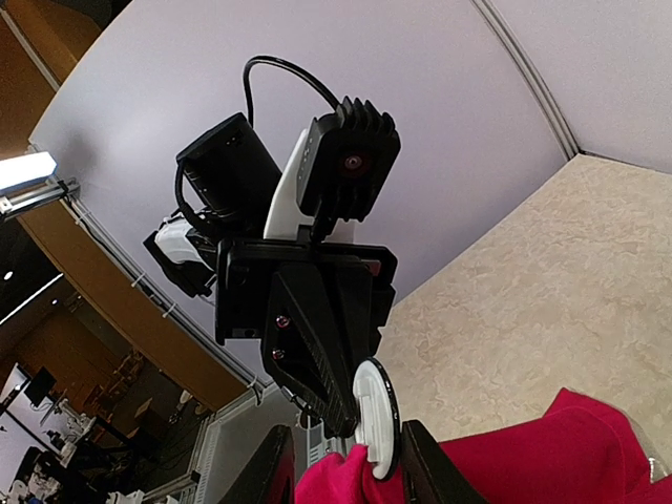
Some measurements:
<question>my fingertips and the white disc, less than 4.1 centimetres apart? Write 1 for yes and 0 for no.</question>
<answer>1</answer>
